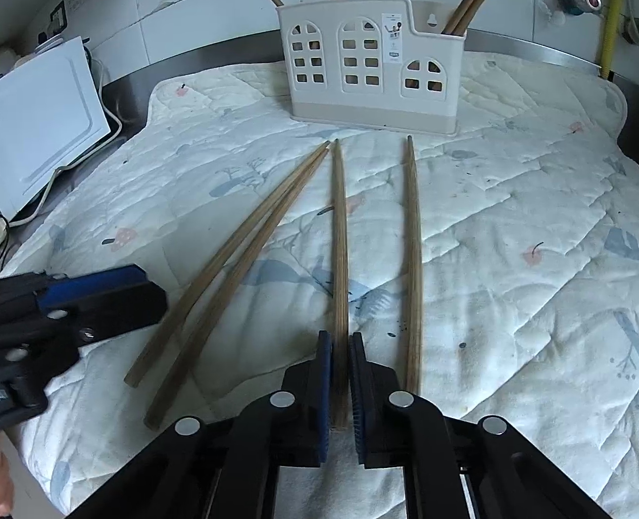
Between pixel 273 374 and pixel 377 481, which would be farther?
pixel 273 374

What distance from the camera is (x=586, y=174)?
207 mm

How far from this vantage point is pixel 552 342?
108 mm

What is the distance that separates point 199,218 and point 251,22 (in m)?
0.372

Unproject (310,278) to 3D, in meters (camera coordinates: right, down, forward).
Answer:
(-0.005, 0.010, 0.156)

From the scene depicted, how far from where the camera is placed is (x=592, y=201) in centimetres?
17.6

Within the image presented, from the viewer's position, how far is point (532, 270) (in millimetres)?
139

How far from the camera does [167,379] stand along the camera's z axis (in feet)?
0.398

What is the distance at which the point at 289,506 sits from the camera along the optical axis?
81 millimetres

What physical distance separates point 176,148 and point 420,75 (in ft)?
0.937

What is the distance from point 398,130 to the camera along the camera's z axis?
279 mm

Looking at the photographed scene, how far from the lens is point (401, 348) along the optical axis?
4.80 inches

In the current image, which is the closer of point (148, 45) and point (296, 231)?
point (296, 231)

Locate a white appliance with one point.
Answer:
[29,125]

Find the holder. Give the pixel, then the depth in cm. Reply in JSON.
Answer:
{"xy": [366, 67], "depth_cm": 25.3}

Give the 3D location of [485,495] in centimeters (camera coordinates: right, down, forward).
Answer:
(3.7, 5.4, 4.6)

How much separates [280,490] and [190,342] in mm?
81

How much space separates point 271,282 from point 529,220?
170 mm

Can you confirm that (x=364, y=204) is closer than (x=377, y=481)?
No
